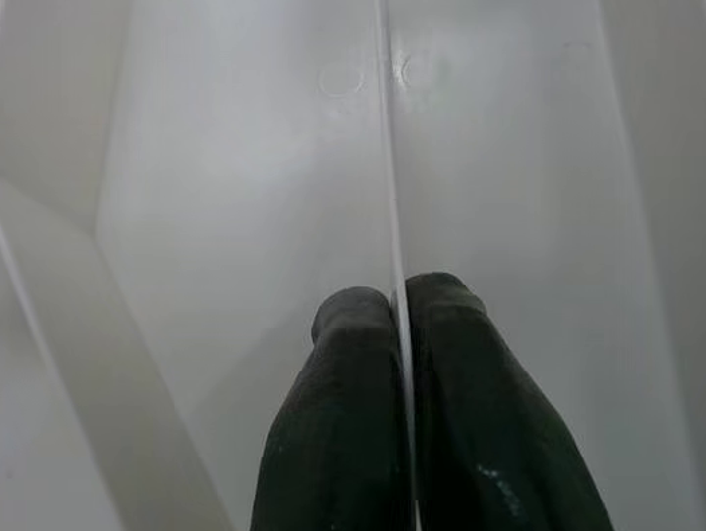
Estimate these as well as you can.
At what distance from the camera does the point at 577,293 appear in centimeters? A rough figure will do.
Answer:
~11 cm
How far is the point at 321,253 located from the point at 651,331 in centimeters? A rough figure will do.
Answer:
~7 cm
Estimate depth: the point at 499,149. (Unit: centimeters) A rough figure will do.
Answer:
~13 cm
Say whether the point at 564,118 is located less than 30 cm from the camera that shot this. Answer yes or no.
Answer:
yes
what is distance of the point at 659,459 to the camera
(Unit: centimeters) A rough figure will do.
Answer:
~10 cm
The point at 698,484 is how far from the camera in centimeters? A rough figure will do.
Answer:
~10 cm
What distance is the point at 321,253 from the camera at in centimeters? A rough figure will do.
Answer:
~12 cm
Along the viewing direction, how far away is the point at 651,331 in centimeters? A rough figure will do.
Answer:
~11 cm
